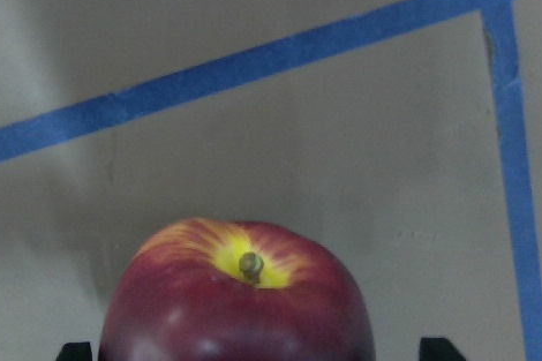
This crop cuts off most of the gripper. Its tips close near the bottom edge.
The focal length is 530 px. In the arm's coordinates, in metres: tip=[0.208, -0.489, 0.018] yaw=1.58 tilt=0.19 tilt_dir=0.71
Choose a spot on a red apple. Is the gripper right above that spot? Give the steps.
Red apple: pixel (236, 331)
Spot straight below the gripper: (238, 309)
Offset right in the picture ≈ -0.009 m
Offset up in the picture ≈ 0.027 m (as if seen from straight overhead; perspective puts the point's pixel below the landing spot)
Picture right, in the arm's axes = (cos(yaw), sin(yaw)) = (cos(1.58), sin(1.58)) = (-0.009, 1.000)
Picture up, in the arm's axes = (-sin(yaw), cos(yaw)) = (-1.000, -0.009)
Move = offset right × picture right + offset up × picture up = -0.009 × (-0.009, 1.000) + 0.027 × (-1.000, -0.009) = (-0.027, -0.009) m
Target = tip + move = (0.208, -0.489) + (-0.027, -0.009) = (0.181, -0.498) m
Length of the move = √((-0.027)² + (-0.009)²) = 0.028 m
Lined up (within 0.02 m)? 0.028 ≥ 0.02, so no
